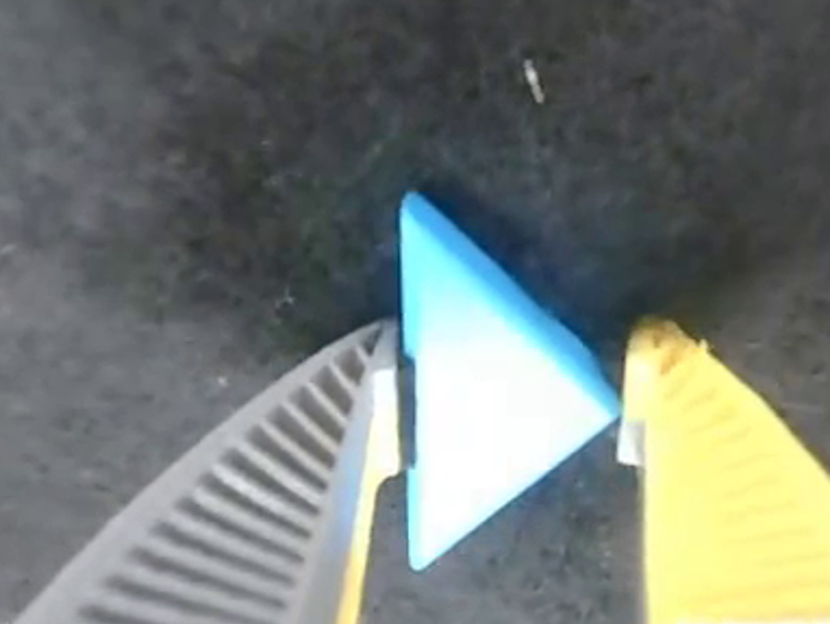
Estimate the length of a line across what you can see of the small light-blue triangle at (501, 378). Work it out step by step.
True span: about 2.5 cm
Endpoints: (412, 382), (603, 375)
Apparent span = sqrt((603 - 412)^2 + (382 - 375)^2) = 191 px
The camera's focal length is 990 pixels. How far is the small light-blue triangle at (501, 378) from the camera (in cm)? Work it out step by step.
Depth = focal length * true span / apparent span = 990 * 2.5 / 191 = 13.0 cm
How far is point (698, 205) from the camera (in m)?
0.126
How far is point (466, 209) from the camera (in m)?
0.127
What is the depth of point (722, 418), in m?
0.105
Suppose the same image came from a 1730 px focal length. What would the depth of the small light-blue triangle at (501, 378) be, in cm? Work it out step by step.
Depth = focal length * true span / apparent span = 1730 * 2.5 / 191 = 22.6 cm
